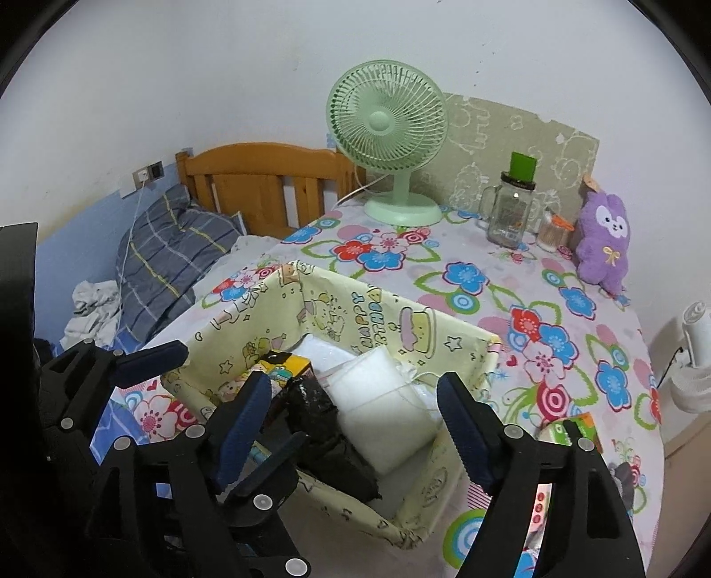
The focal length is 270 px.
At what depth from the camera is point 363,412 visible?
0.193 meters

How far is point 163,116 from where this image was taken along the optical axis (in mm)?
846

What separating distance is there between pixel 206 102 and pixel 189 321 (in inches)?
38.69

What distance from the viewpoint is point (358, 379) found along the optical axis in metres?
0.208

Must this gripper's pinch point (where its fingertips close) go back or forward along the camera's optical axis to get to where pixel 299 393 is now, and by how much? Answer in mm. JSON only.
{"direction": "forward", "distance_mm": 42}

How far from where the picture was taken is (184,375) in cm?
16.7

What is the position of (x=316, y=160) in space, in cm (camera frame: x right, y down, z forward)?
(-10.3, -40.2, 68.7)

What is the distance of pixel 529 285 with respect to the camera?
0.386 meters

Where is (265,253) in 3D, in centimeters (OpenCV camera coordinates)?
(-15.1, -8.8, 45.2)

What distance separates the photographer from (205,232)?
849mm

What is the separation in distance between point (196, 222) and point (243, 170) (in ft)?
0.897

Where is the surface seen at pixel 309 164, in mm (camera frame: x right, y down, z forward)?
(-124, -401, 704)

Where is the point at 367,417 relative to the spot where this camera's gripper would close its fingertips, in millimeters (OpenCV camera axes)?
(9, 47, 62)

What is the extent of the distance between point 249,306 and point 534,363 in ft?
1.042

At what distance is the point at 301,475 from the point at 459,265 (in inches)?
15.58

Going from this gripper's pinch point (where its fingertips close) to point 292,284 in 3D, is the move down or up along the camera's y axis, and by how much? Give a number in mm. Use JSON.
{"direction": "up", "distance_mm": 55}

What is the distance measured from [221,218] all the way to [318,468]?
984 mm

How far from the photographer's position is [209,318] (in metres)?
0.334

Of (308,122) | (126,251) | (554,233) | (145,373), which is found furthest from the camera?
(126,251)

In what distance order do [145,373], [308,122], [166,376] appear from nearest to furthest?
[145,373] → [166,376] → [308,122]

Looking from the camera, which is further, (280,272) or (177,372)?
(280,272)

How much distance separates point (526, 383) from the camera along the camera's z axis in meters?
0.253

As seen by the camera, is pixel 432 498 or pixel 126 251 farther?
pixel 126 251

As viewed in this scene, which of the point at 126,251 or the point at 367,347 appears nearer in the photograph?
the point at 367,347

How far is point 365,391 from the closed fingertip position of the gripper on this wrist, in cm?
7.9

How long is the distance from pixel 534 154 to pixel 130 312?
1.223 metres

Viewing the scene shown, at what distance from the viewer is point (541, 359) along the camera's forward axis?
0.274 metres
